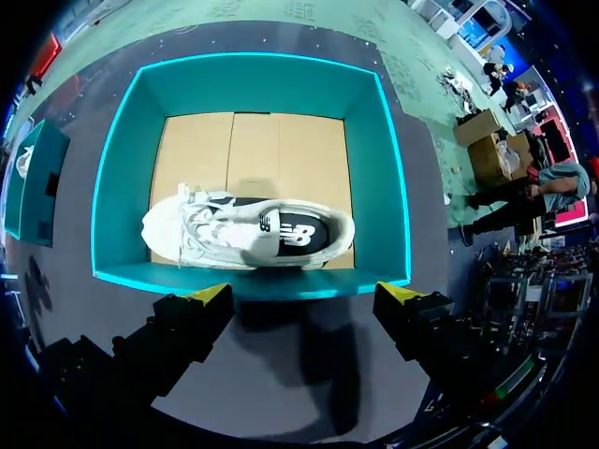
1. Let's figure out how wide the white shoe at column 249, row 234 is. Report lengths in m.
~0.078 m.
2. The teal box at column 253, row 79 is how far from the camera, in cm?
~24.3 cm.
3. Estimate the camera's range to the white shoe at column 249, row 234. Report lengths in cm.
~21.0 cm.
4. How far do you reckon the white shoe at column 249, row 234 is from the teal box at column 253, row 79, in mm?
~228 mm.
